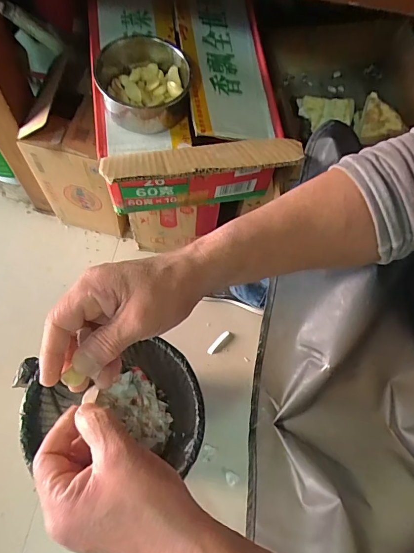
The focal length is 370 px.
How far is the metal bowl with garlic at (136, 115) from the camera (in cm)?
52.0
